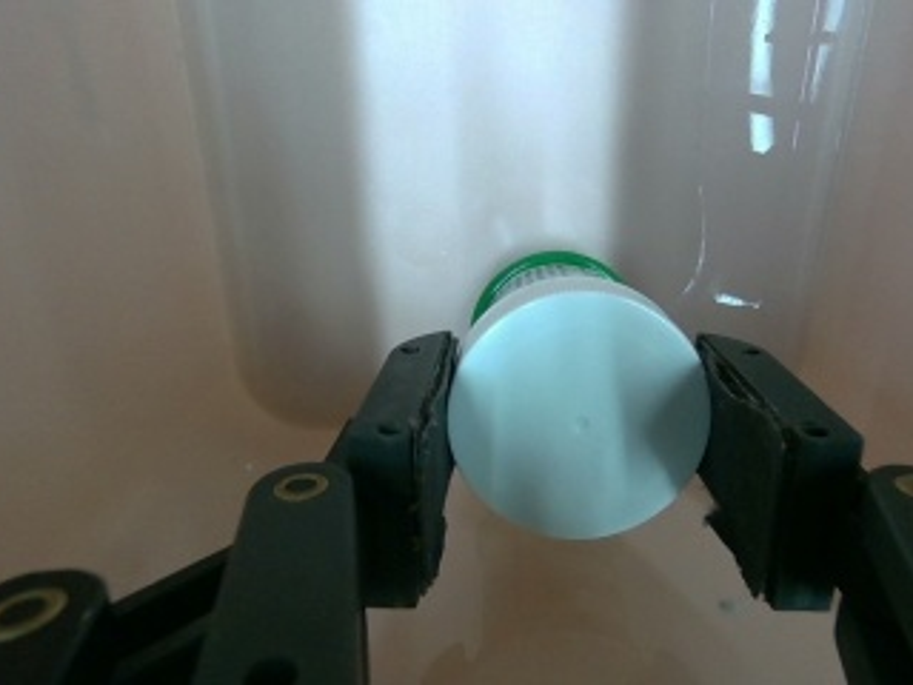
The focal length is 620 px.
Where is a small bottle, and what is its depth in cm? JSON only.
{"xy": [580, 389], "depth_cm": 8.7}
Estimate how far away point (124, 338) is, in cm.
14.8
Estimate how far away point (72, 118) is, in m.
0.130
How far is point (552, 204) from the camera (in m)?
0.143
